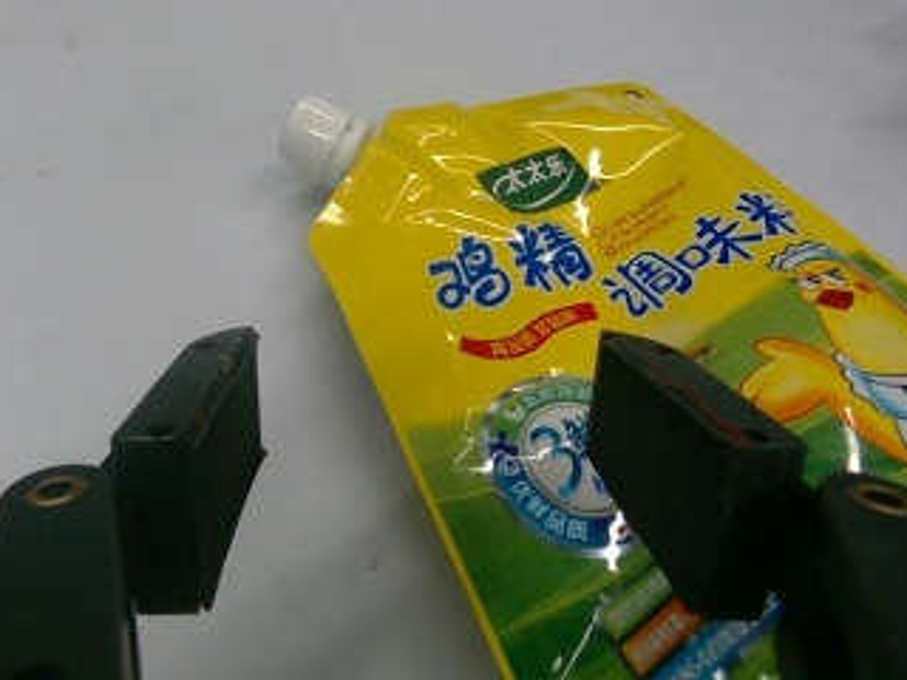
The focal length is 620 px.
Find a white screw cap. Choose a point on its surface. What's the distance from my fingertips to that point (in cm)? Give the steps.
Where the fingertips would meet: pixel (418, 381), depth ≈ 11.4 cm
White screw cap: pixel (327, 134), depth ≈ 16.8 cm
Ahead = object depth - fingertip depth = 16.8 - 11.4 = 5.4 cm
Right of the fingertips ≈ -2.0 cm
Down from the fingertips ≈ -6.4 cm
Total distance = √(ahead² + right² + down²) = √(5.4² + (-2.0)² + (-6.4)²) = 8.6 cm
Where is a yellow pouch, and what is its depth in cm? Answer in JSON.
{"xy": [548, 219], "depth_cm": 17.6}
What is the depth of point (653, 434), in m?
0.08
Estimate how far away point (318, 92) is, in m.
0.22
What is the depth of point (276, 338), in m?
0.16
